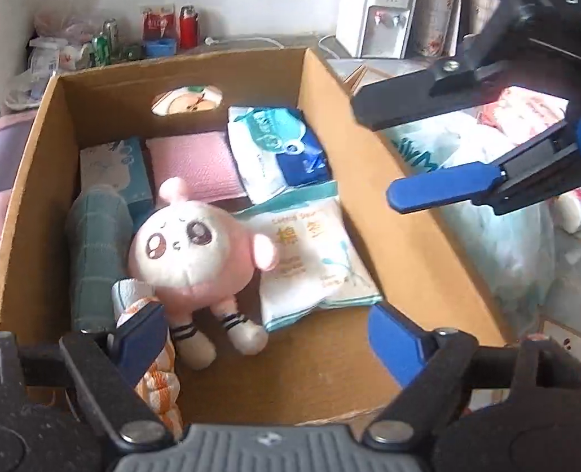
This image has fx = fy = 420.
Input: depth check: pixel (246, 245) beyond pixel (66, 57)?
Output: No.
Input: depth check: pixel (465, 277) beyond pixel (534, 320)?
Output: No.
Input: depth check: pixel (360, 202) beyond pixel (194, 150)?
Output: No.
